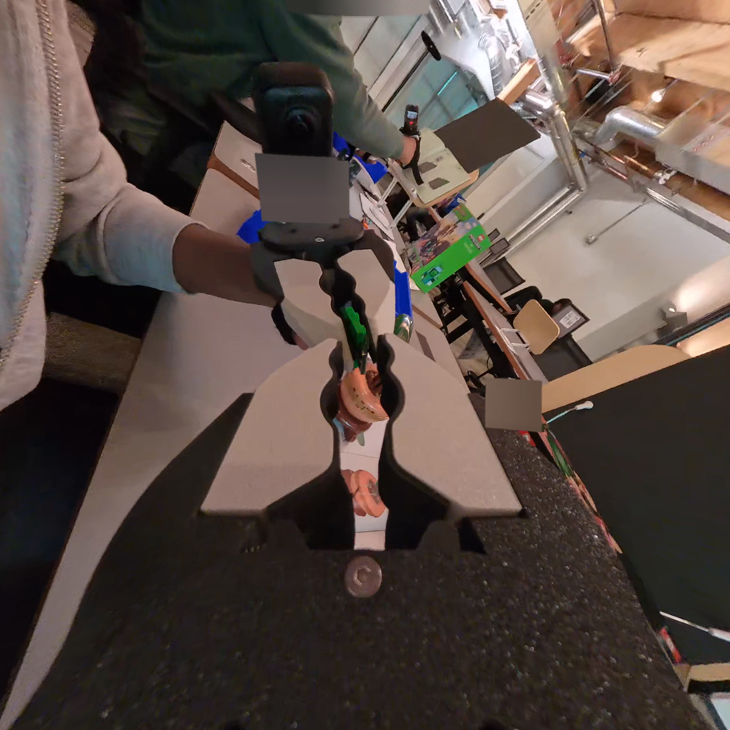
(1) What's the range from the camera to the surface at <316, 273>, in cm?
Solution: It's 18.7 cm away.
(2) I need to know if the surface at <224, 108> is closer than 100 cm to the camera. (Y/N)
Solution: Y
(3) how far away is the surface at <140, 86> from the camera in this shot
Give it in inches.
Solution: 25.9 in or so.
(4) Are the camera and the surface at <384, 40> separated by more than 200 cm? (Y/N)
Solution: Y
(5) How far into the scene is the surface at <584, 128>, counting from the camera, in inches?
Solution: 164.1 in, roughly.
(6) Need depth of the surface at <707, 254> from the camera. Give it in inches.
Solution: Approximately 148.8 in.
